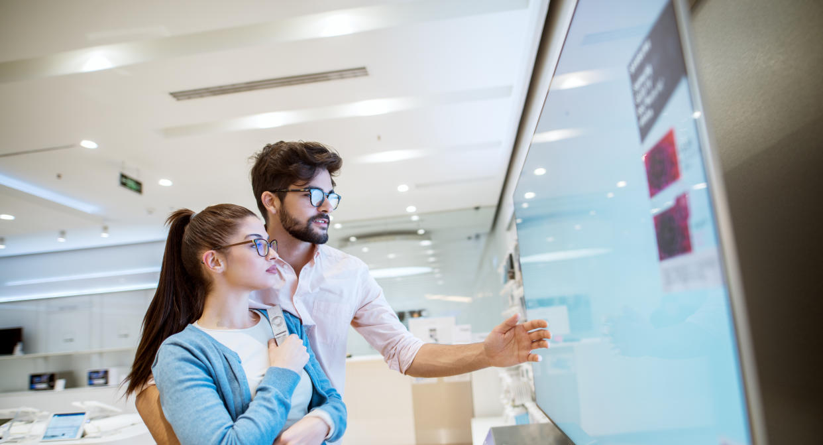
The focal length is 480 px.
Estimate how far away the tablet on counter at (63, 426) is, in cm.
345.3
